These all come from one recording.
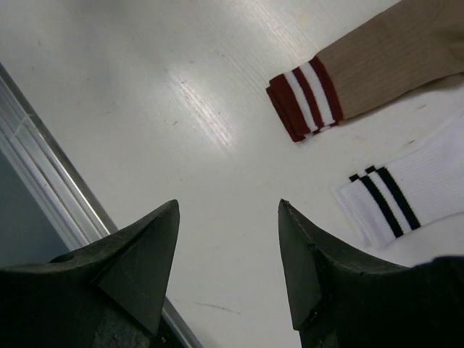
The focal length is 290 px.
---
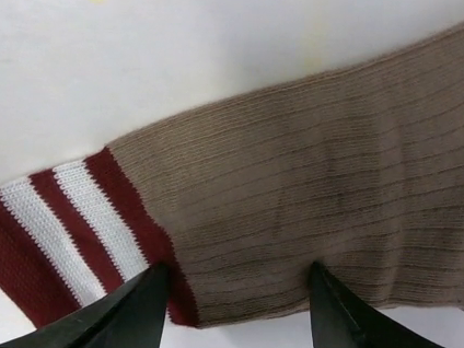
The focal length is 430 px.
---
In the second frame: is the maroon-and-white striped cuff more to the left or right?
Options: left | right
left
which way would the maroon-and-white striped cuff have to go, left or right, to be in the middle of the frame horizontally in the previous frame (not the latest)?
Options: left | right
left
